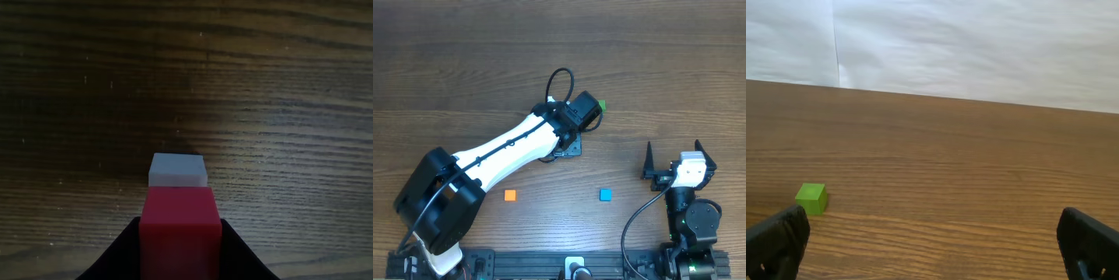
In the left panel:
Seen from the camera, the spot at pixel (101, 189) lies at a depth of 138 mm.
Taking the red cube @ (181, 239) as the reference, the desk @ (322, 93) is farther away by 50 mm.
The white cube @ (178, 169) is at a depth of 118 mm.
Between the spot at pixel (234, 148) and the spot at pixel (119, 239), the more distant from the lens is the spot at pixel (234, 148).
